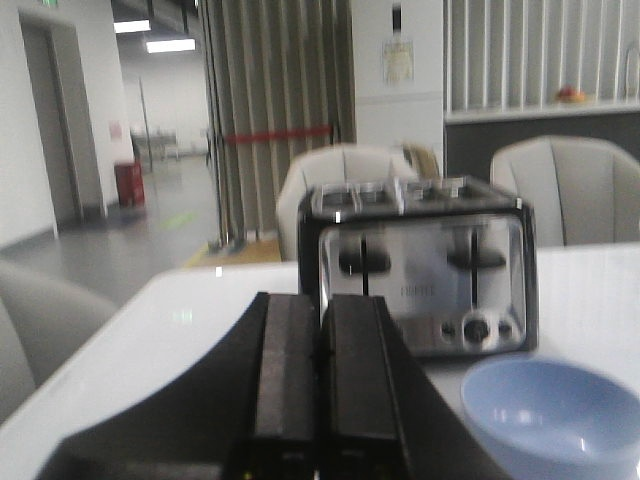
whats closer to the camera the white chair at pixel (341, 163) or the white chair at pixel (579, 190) white chair at pixel (579, 190)
